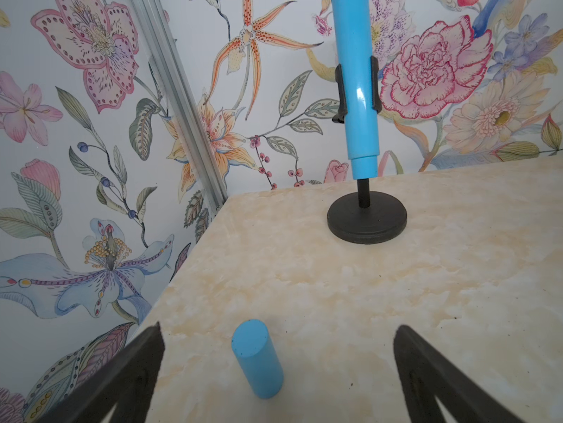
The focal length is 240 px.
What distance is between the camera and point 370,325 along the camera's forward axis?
9.16 inches

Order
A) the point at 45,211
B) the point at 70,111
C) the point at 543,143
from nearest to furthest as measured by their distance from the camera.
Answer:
the point at 45,211
the point at 70,111
the point at 543,143

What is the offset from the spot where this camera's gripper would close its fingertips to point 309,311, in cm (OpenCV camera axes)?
(3.1, 5.3, 16.3)

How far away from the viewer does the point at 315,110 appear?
0.443 metres

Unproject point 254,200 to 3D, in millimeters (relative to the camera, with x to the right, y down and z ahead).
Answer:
(-57, -22, 495)

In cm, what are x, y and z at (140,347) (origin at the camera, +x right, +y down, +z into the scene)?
(-4.9, 4.4, 8.3)

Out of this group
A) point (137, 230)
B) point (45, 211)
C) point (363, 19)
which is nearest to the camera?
point (363, 19)

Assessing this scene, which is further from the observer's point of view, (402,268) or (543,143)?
(543,143)

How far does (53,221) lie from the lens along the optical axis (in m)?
0.272

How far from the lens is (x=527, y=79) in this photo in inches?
14.32

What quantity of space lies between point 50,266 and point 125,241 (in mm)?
92

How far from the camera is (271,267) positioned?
0.326 m

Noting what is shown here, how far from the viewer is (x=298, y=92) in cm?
43.3

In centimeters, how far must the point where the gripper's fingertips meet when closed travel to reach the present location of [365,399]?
14.2

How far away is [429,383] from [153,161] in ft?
1.483

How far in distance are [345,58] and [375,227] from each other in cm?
19.6

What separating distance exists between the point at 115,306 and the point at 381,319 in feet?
1.134

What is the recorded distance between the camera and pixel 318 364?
0.703 ft

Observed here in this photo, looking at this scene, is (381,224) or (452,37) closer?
(381,224)

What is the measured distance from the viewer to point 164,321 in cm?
28.8

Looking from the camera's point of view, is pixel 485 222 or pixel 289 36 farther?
pixel 289 36

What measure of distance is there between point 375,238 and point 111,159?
38.9cm

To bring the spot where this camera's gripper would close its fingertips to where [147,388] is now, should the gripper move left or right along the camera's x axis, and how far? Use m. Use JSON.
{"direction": "left", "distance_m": 0.048}

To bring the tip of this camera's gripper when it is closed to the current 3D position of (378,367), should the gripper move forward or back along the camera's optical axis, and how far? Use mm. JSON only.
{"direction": "forward", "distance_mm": 106}

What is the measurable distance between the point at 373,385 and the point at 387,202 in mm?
231

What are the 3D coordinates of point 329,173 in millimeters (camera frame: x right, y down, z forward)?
(102, -75, 503)

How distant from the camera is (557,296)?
21.5 cm
